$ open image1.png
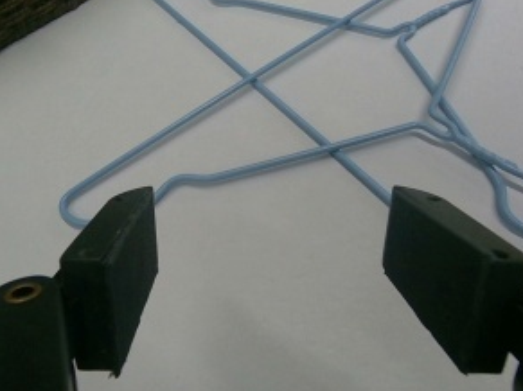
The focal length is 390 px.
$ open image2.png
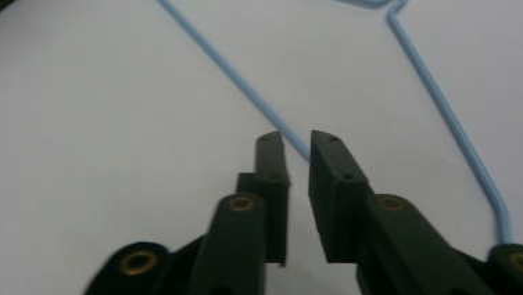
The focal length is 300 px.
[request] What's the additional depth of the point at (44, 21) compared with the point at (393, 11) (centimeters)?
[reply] 5.4 cm.
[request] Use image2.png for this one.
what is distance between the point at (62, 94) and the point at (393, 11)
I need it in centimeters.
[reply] 22.7 cm.
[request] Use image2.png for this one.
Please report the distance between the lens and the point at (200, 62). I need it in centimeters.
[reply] 20.0 cm.
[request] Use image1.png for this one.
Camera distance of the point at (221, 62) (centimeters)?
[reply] 28.8 cm.
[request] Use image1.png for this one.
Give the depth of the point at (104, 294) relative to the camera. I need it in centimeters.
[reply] 6.6 cm.
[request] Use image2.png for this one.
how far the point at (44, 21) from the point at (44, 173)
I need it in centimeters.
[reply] 13.1 cm.
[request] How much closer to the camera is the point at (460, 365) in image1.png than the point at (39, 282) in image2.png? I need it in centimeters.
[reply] 9.0 cm.
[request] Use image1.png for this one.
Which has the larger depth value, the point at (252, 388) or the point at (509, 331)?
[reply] The point at (252, 388).
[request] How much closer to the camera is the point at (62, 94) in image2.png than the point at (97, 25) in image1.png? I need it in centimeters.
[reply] 11.7 cm.
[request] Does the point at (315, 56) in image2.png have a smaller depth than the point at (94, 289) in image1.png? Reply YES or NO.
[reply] NO.
